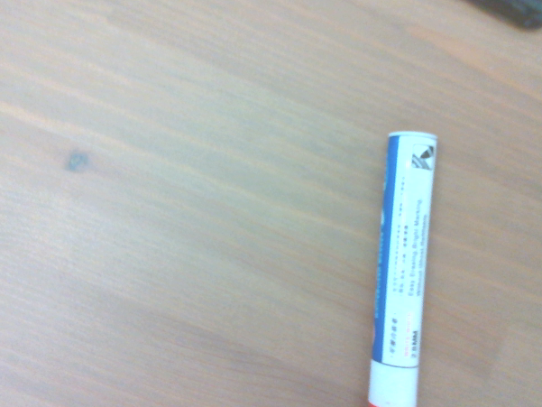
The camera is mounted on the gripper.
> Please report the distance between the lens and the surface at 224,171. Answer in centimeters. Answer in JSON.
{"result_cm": 19.2}
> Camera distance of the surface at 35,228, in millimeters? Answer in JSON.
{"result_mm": 192}
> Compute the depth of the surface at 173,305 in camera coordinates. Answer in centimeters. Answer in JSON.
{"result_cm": 19.1}
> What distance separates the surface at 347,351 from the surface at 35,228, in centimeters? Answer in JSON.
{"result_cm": 11.7}
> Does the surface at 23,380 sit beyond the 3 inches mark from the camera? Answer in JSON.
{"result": true}
